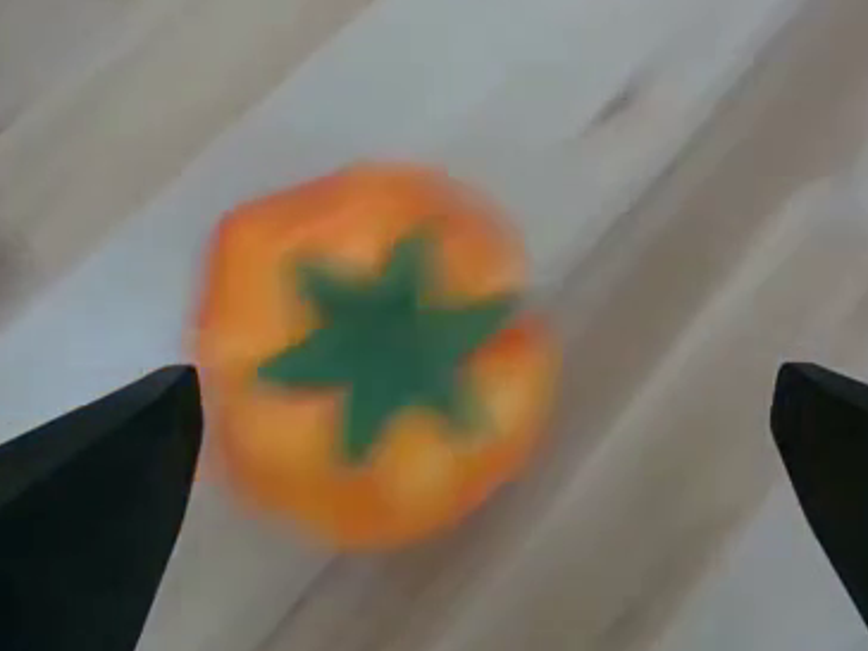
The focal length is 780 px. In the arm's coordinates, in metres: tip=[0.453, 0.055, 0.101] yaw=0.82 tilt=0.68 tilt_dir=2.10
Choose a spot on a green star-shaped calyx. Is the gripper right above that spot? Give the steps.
Green star-shaped calyx: pixel (368, 351)
Spot straight below the gripper: (428, 430)
Error right in the image: about -0.012 m
Error up in the image: about 0.015 m
Image right, in the arm's axes = (cos(yaw), sin(yaw)) = (cos(0.82), sin(0.82)) = (0.682, 0.731)
Image up, in the arm's axes = (-sin(yaw), cos(yaw)) = (-0.731, 0.682)
Move = error right * image right + error up * image up = -0.012 * (0.682, 0.731) + 0.015 * (-0.731, 0.682) = (-0.019, 0.001) m
Goal = tip + move = (0.453, 0.055) + (-0.019, 0.001) = (0.434, 0.056) m
Length of the move = sqrt((-0.019)^2 + 0.001^2) = 0.019 m
Lined up (within 0.02 m)? 0.019 < 0.02, so yes
